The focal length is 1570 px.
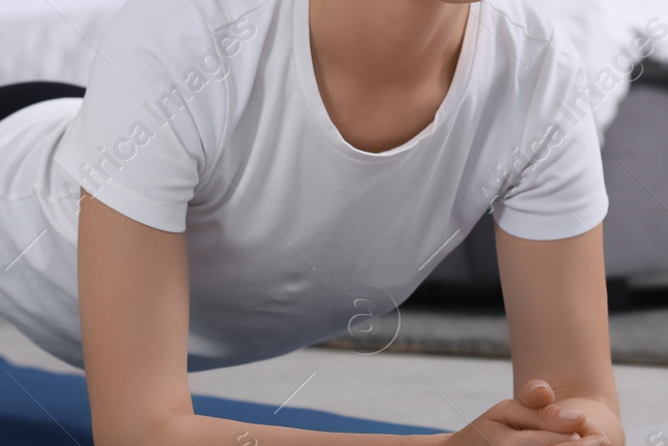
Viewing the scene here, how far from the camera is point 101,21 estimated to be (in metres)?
3.22

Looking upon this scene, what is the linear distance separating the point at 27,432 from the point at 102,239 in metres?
0.66

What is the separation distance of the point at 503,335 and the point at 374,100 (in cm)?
152

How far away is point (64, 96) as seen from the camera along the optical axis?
5.85 ft

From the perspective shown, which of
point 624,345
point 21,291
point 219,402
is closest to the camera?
point 21,291

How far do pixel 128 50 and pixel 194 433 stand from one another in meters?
0.31

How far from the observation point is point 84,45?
3253 mm

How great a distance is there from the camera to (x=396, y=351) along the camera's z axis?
2698 mm

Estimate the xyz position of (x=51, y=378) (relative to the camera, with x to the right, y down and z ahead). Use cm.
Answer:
(-42, 23, 234)

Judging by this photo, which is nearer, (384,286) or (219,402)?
(384,286)

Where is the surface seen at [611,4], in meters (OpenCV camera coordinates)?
(0.50, -0.40, 2.91)

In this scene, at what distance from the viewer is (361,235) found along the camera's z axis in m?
1.39

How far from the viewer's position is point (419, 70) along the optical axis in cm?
132

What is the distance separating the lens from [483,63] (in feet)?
4.43

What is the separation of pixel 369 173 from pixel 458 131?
0.09 m

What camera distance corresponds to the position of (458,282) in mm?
3060

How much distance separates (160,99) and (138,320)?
18 centimetres

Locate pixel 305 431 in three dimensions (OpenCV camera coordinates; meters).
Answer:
(-0.02, 0.16, 1.26)

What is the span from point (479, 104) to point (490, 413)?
294mm

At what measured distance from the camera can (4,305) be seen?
1640 mm

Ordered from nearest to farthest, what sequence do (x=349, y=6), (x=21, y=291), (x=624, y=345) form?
(x=349, y=6), (x=21, y=291), (x=624, y=345)

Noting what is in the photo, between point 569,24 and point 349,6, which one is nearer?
point 349,6

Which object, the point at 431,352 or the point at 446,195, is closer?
the point at 446,195
